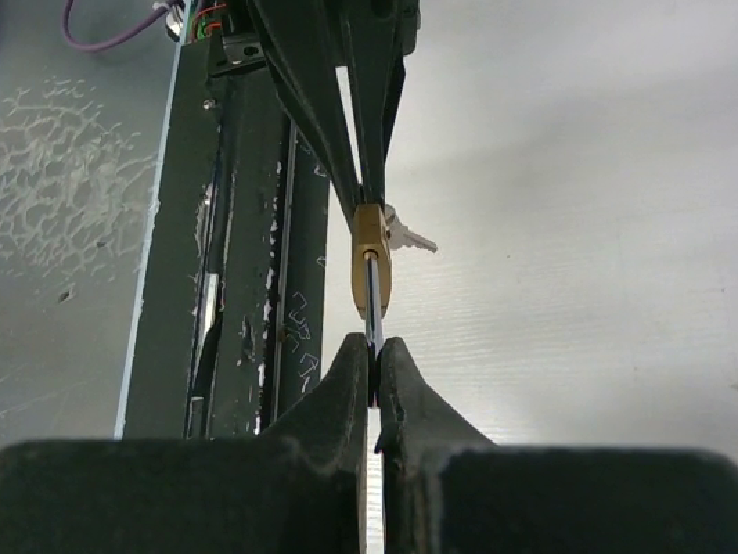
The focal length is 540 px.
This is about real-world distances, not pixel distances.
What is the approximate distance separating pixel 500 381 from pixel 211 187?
11.02 inches

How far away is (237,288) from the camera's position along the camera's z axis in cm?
41.0

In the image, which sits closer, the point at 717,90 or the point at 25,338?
the point at 717,90

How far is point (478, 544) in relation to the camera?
0.100 feet

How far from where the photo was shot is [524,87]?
36.8cm

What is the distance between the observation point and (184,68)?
0.51m

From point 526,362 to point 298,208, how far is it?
215 millimetres

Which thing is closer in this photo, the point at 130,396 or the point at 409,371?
the point at 409,371

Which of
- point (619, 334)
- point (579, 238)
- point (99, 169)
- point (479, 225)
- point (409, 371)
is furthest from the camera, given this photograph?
point (99, 169)

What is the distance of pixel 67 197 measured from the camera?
52.2cm

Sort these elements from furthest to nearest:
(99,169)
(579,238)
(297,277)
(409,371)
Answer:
(99,169) → (297,277) → (579,238) → (409,371)

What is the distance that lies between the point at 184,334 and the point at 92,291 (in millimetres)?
118

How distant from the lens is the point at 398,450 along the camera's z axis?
0.07 m

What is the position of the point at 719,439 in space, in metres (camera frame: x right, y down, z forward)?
(0.175, 0.081, 0.264)

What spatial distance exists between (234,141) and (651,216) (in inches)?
12.71

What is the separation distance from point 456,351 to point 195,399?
7.61 inches

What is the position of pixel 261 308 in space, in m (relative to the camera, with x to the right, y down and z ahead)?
(-0.078, 0.023, 0.396)

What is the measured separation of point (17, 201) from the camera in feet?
1.81

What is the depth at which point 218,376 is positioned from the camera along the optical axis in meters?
0.39

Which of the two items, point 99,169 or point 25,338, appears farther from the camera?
point 99,169

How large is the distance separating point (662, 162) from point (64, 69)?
59.9 centimetres

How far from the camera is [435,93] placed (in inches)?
15.57

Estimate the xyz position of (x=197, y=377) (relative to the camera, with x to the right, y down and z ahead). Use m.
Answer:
(-0.125, 0.073, 0.396)
